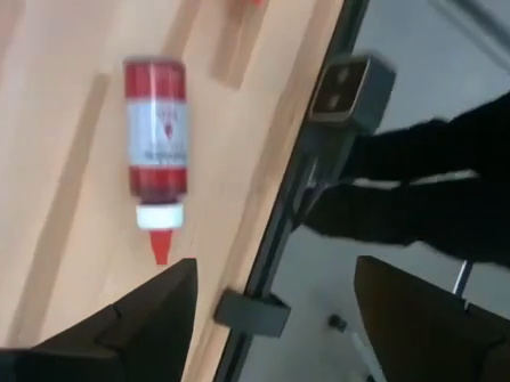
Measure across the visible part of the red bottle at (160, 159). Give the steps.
Real size ≈ 3.4 cm
Opposite edges: (127, 161), (187, 159)
Size in the image = √((187 − 127)² + (161 − 159)²) = 60 px
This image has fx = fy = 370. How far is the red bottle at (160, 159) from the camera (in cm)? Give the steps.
Distance = focal length × real size ÷ size in the image = 370 × 3.4 ÷ 60 = 21.0 cm
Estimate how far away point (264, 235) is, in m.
0.283
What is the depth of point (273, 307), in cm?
28.7
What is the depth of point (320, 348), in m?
1.466
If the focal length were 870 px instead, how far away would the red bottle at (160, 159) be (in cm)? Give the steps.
Distance = focal length × real size ÷ size in the image = 870 × 3.4 ÷ 60 = 49.3 cm
